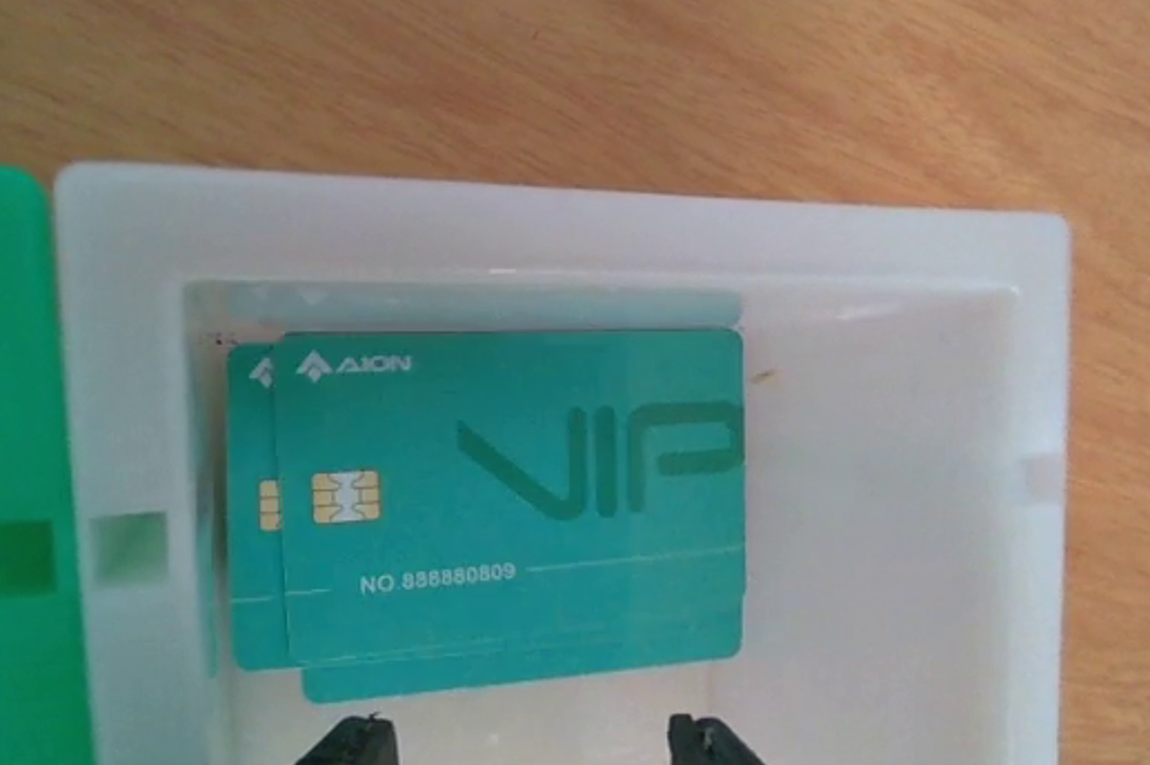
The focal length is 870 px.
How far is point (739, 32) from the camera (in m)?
0.183
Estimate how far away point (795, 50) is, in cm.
18.8
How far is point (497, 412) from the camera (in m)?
0.154
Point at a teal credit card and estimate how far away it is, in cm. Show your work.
Pixel: (512, 503)
Edges: (282, 520), (743, 490)
Size in the image = √((743 - 282)² + (520 - 490)²) = 462 px
Real size ≈ 8.6 cm
Depth = focal length · real size / size in the image = 870 · 8.6 / 462 = 16.2 cm
